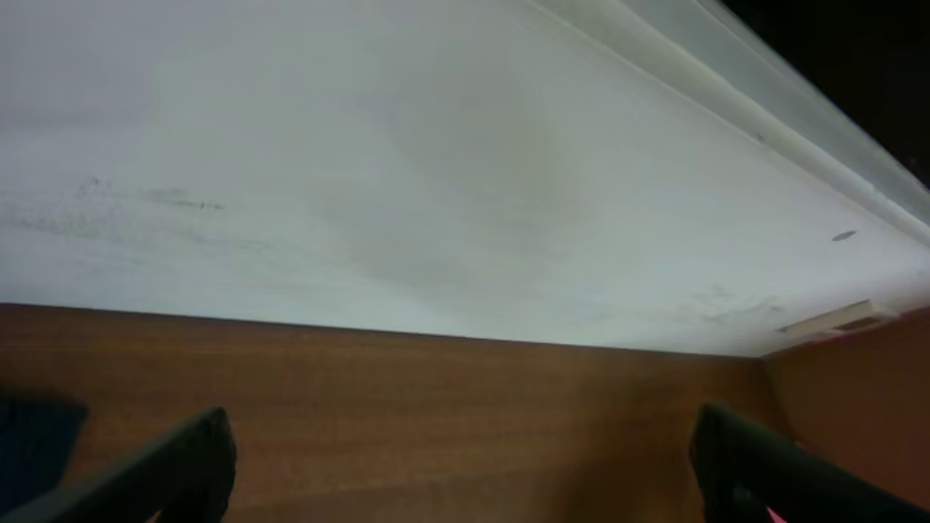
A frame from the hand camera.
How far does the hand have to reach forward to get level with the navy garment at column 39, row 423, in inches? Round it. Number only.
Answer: 6
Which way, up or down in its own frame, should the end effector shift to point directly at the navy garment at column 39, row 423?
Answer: down
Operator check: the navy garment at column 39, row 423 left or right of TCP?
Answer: left
